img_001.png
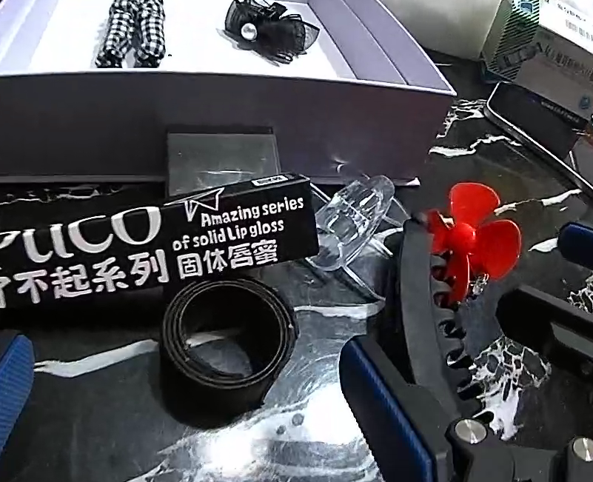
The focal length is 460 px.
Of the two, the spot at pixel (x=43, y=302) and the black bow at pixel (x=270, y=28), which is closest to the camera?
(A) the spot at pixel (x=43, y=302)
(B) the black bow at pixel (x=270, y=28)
(A)
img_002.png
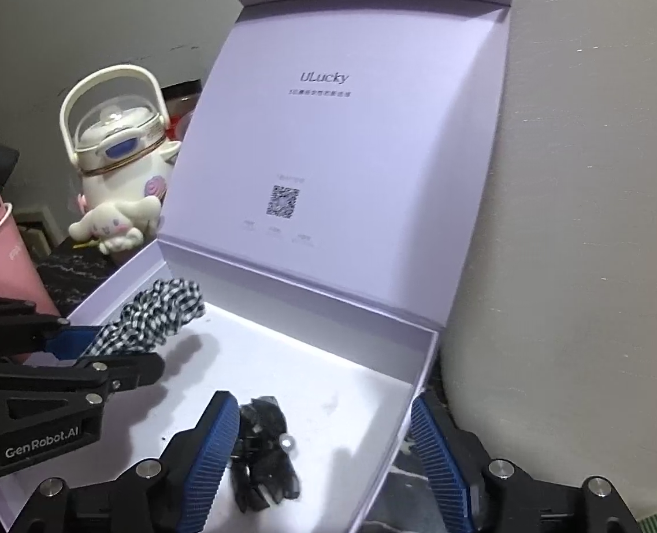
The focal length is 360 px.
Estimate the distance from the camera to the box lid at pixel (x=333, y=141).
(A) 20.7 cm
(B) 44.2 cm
(A)
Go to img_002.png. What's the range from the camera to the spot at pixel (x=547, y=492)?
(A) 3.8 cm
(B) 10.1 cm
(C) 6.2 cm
(C)
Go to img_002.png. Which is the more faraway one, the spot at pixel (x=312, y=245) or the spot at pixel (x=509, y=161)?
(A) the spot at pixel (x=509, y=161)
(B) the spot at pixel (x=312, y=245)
(B)
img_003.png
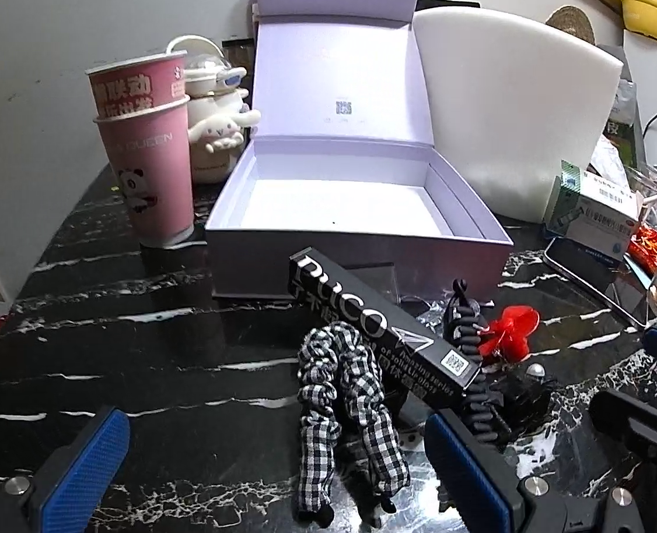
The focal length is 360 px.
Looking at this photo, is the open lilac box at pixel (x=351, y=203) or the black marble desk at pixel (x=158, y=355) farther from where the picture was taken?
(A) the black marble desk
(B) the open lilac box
(B)
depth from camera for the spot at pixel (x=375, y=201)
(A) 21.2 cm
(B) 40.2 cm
(B)
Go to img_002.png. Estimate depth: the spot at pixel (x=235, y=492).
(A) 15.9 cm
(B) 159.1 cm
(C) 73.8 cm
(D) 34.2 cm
(A)
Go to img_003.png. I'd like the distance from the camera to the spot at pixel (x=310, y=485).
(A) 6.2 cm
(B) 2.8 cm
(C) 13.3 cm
(C)
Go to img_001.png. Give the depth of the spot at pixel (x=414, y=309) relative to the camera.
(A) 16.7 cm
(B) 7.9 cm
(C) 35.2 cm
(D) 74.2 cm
(A)
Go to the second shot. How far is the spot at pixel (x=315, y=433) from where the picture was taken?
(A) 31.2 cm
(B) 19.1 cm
(B)
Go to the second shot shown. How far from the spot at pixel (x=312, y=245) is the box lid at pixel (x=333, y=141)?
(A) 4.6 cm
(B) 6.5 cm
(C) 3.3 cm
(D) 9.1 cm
(B)
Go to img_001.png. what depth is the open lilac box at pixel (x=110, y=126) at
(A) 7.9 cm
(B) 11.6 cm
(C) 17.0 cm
(C)
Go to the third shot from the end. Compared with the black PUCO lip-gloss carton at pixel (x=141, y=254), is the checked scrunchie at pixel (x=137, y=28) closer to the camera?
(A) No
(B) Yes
(A)
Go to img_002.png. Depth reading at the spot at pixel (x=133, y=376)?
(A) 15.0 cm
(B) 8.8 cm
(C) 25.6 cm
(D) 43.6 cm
(A)
